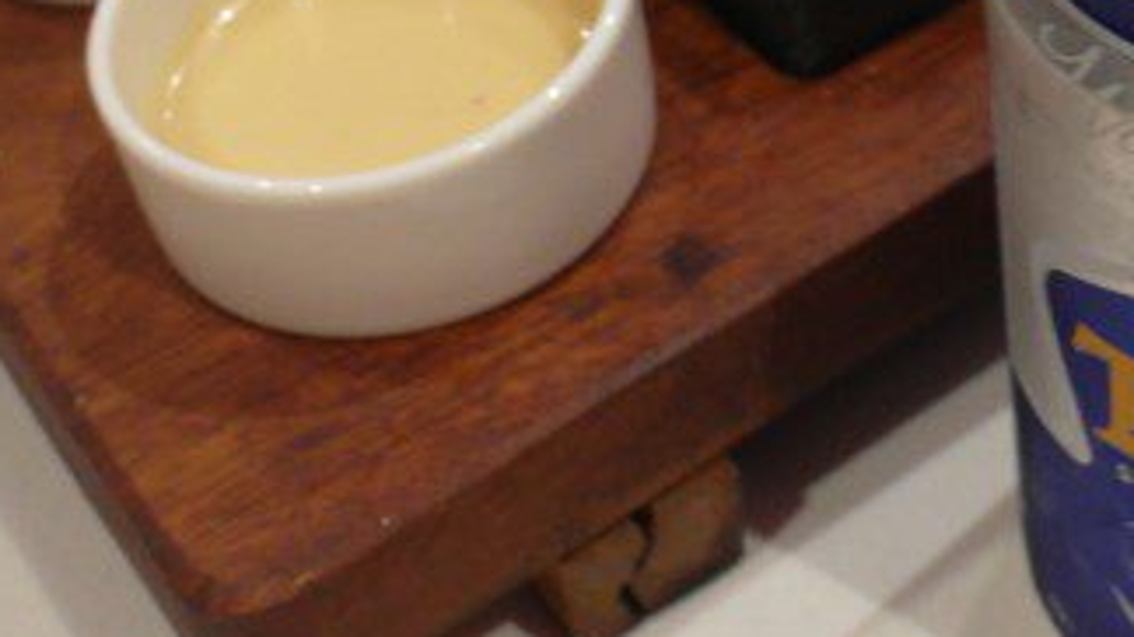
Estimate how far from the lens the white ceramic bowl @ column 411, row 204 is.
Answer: 393 millimeters
